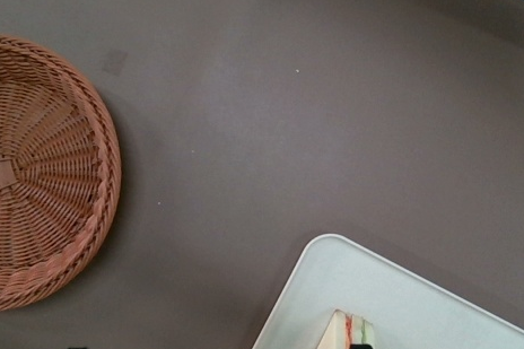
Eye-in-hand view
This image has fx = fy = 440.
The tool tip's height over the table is 344 mm.
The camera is 508 mm above the table.
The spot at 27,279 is 36 mm above the table.
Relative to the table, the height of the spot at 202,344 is 0 mm.
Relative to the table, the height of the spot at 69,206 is 15 mm.
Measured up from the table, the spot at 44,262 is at 20 mm.
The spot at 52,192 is 15 mm above the table.
